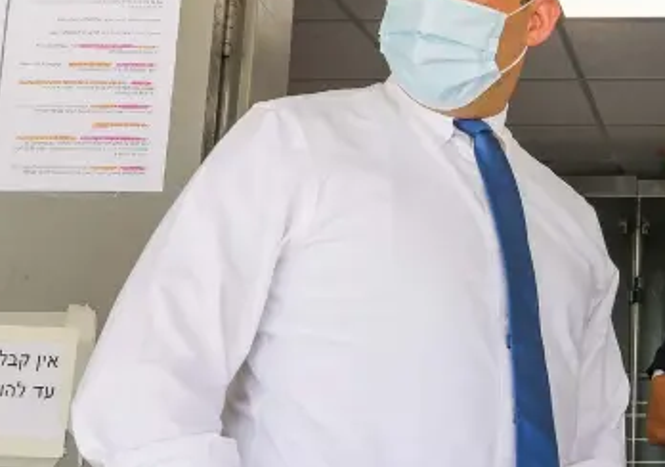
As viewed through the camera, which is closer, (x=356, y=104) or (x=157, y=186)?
(x=356, y=104)

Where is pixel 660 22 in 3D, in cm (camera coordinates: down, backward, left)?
(-80, -440, -124)

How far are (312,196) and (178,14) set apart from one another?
32.5 inches

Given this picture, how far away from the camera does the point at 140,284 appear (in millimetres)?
1182

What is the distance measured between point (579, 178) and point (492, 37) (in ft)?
15.9

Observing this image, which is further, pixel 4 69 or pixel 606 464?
pixel 4 69

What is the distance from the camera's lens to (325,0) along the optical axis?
4375mm

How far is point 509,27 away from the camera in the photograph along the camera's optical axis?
1456 mm

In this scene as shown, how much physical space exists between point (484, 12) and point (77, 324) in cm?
86

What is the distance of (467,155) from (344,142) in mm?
180

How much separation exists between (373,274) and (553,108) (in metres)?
4.27

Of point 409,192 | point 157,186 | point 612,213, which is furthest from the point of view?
point 612,213

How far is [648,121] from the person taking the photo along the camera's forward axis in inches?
217

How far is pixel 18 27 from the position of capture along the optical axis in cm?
203

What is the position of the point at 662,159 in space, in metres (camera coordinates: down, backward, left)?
(-0.38, -5.99, -1.71)

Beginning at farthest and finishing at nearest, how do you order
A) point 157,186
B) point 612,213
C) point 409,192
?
point 612,213 > point 157,186 > point 409,192

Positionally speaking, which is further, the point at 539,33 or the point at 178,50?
the point at 178,50

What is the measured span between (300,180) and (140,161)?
0.71 metres

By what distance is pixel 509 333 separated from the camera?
1299 mm

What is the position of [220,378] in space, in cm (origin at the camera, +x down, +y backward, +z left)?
(15, -117, 11)

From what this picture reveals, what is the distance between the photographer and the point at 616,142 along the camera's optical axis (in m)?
5.81

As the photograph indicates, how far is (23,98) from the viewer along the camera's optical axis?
199 centimetres

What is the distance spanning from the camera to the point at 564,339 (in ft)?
4.64
